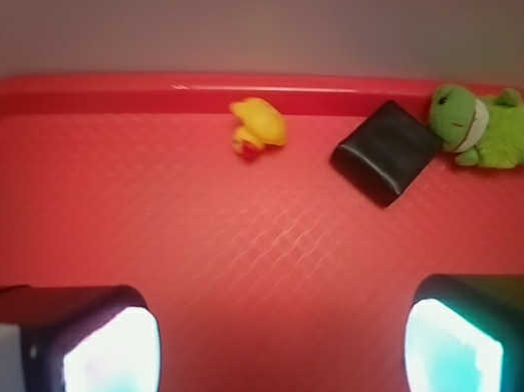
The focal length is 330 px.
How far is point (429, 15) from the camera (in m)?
0.159
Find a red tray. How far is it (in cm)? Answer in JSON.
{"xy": [278, 280], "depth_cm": 18.0}
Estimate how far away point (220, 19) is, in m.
0.164
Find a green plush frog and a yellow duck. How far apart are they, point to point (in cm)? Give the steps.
Green plush frog: at (494, 131), depth ≈ 17.7 cm
Yellow duck: at (262, 128), depth ≈ 18.1 cm
Gap in the image plane ≈ 12.9 cm
Depth gap = 18.1 - 17.7 = 0.4 cm
Straight-line distance = sqrt(gap in the image plane^2 + depth gap^2) = sqrt(12.9^2 + 0.4^2) = 12.9 cm
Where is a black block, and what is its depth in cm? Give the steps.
Position in the image: (391, 146)
Opposite edges: (355, 185), (413, 119)
Size in the image = sqrt((413 - 355)^2 + (185 - 119)^2) = 88 px
Actual size ≈ 4.9 cm
Depth = focal length * actual size / size in the image = 330 * 4.9 / 88 = 18.4 cm
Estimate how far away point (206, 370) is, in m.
0.167
